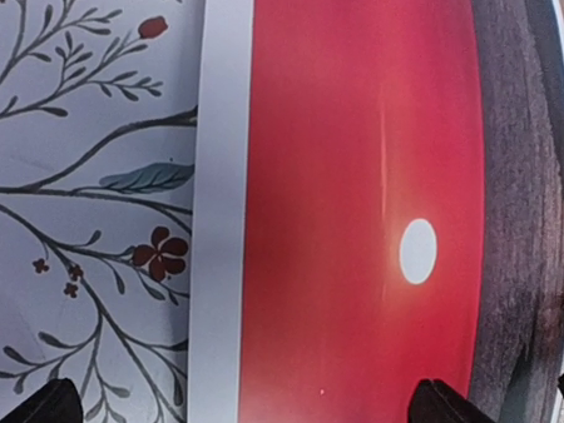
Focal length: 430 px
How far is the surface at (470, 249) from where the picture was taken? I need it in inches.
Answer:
7.5
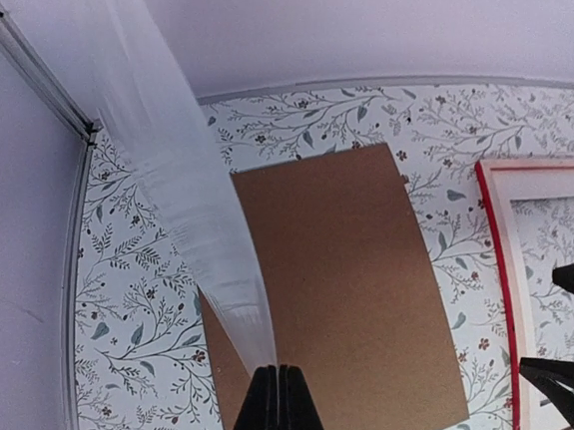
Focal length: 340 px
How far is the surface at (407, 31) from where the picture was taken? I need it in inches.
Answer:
17.7
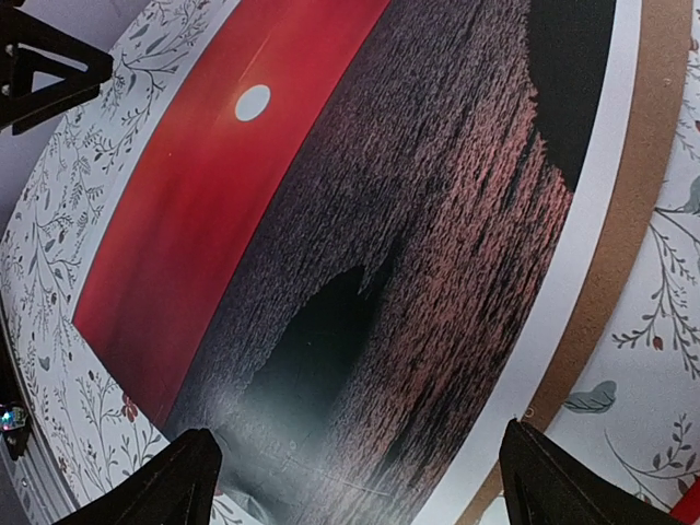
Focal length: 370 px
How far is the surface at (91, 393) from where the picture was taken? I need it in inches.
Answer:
8.4
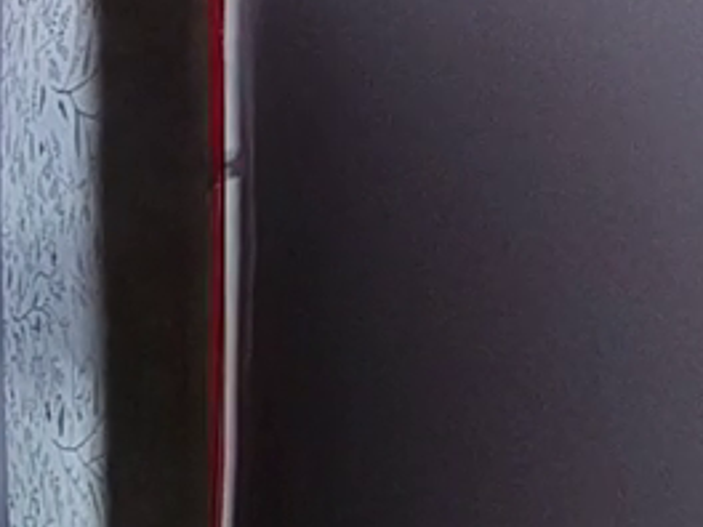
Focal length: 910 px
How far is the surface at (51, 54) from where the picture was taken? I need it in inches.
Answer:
25.5
